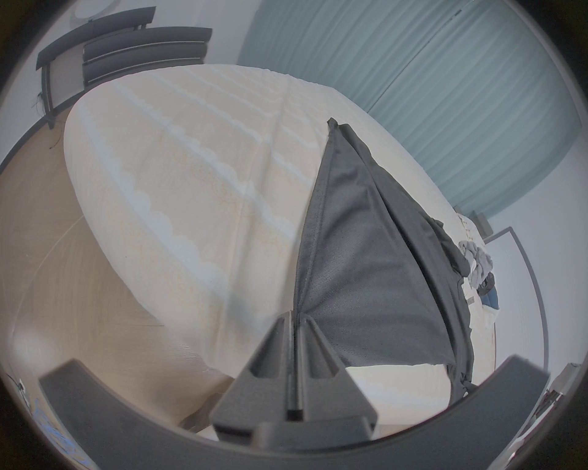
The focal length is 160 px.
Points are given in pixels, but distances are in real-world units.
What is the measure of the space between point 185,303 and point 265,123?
24.1cm

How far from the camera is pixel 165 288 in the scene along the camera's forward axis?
85mm

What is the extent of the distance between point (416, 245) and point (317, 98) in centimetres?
53.0

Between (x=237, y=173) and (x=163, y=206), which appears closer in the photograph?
(x=163, y=206)

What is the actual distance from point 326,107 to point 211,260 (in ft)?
1.785

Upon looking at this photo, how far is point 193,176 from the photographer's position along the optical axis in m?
0.120

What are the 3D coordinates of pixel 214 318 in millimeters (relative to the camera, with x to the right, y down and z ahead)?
(-52, 54, 89)

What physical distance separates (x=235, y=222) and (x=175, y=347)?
0.103m

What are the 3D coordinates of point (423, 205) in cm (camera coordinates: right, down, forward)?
(39.3, -8.7, 39.5)

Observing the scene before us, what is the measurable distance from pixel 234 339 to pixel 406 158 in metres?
0.997

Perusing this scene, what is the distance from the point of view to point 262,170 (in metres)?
0.155

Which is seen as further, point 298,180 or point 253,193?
point 298,180

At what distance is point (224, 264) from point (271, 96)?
0.355 m

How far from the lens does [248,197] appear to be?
0.438 feet

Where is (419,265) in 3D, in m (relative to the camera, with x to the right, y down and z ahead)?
(0.202, 0.049, 0.212)

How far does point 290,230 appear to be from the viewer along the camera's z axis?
0.463 ft

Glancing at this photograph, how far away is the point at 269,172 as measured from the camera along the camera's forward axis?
0.527ft

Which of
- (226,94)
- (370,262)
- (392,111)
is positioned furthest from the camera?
(392,111)

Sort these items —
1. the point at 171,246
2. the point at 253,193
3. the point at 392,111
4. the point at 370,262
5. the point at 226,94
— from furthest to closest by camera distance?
the point at 392,111, the point at 226,94, the point at 370,262, the point at 253,193, the point at 171,246

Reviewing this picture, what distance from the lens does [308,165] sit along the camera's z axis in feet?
0.657

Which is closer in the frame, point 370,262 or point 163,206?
point 163,206

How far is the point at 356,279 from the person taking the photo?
145mm

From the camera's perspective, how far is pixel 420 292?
0.592 feet
